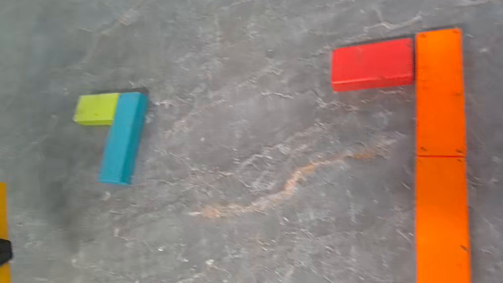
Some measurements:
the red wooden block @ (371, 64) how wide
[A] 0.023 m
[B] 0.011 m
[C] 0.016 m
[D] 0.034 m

D

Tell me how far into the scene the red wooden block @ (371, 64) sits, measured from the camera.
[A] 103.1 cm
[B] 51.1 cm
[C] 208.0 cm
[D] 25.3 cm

D

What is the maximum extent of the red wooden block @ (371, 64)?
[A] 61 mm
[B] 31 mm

A

